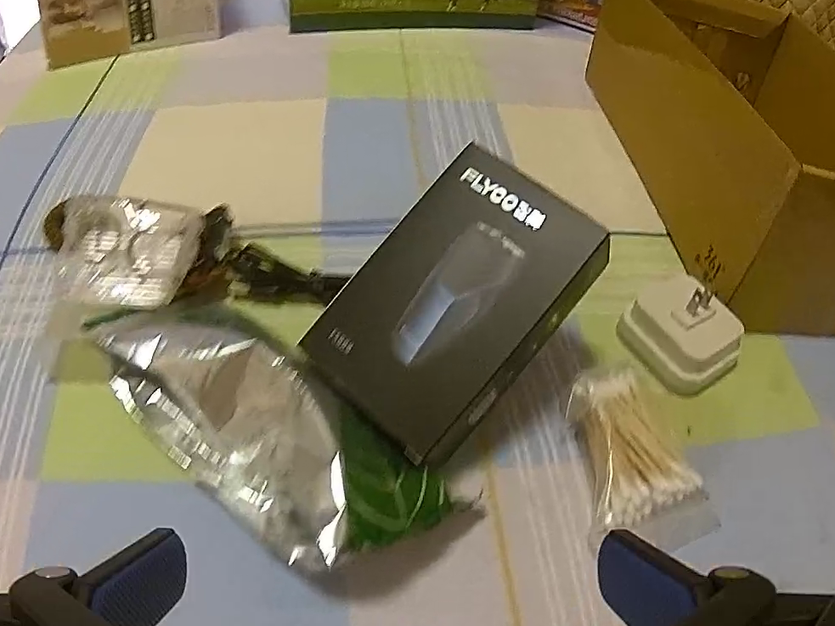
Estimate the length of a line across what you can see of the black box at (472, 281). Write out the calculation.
True size ~ 12.5 cm
Opposite edges: (362, 411), (549, 192)
Apparent size = sqrt((549 - 362)**2 + (411 - 192)**2) = 288 px
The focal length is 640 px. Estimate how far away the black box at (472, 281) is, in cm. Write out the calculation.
Depth = focal length * true size / apparent size = 640 * 12.5 / 288 = 27.8 cm
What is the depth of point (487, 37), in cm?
60.6
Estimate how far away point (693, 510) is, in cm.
29.3
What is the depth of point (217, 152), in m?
0.45
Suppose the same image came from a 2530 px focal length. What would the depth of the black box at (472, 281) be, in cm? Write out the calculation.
Depth = focal length * true size / apparent size = 2530 * 12.5 / 288 = 109.8 cm
